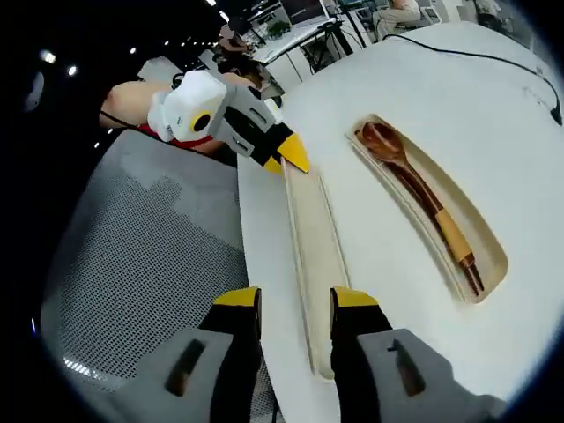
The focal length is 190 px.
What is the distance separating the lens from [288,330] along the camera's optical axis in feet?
0.55

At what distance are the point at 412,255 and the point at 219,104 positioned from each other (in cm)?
24.2

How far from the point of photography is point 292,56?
4.830 feet

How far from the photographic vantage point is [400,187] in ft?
0.54

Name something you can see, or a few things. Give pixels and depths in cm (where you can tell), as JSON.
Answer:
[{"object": "case", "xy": [489, 264]}, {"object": "wooden spoon", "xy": [414, 181], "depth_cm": 15.0}]

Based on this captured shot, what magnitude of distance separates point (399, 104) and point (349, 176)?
15.3cm

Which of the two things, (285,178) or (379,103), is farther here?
(379,103)

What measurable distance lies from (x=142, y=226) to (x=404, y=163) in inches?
12.95

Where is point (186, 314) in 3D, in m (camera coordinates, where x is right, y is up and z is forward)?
(-0.129, -0.133, 0.177)

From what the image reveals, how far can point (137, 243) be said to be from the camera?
180 mm

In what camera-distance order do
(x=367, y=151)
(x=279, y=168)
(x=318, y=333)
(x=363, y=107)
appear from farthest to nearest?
(x=363, y=107), (x=279, y=168), (x=367, y=151), (x=318, y=333)

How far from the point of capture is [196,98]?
143 millimetres

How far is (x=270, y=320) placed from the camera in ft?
0.60

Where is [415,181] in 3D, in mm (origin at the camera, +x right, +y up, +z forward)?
(120, 24, 149)

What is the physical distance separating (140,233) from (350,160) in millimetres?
295

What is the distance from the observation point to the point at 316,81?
389 millimetres

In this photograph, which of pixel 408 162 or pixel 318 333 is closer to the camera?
pixel 318 333

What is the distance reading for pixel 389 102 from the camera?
0.749ft
